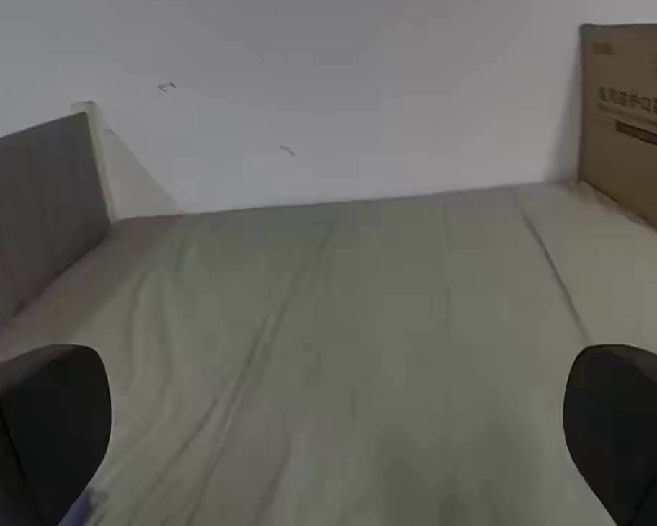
Input: Is the distance from the camera to point (332, 390) greater than the distance to point (255, 327)?
Output: nope
Input: Estimate depth: point (9, 250). In centimeters, please.
Output: 71.4 centimetres
Input: Guess how far point (416, 66) is from the lens. In centimeters, please.
Output: 100.1 centimetres
Input: Depth of point (436, 135) from the viewer? In centimeters, please.
Output: 109.7 centimetres
